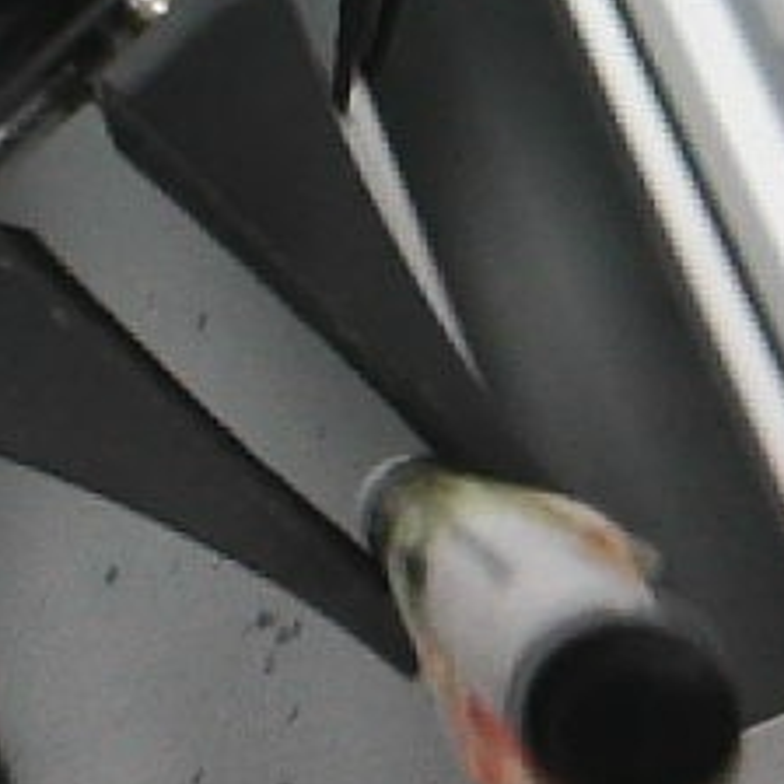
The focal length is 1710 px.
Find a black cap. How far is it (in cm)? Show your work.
Position in the image: (628, 712)
Endpoints: (523, 719), (740, 719)
Size in the image = 740 - 523 = 217 px
Actual size ≈ 1.6 cm
Depth = focal length * actual size / size in the image = 1710 * 1.6 / 217 = 12.6 cm
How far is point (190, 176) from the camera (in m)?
0.176
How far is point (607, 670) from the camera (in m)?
0.130
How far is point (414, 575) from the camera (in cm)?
16.9
